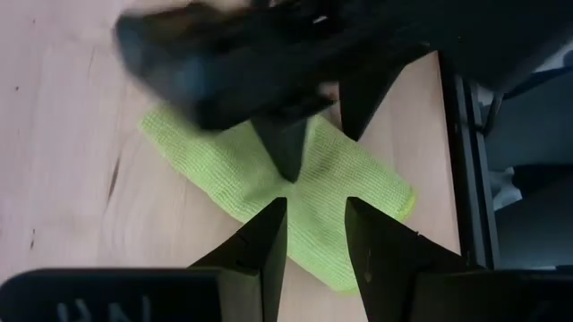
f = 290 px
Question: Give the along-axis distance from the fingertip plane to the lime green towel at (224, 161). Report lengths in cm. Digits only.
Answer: 4.4

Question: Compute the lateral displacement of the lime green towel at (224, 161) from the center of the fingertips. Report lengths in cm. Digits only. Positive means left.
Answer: +4.3

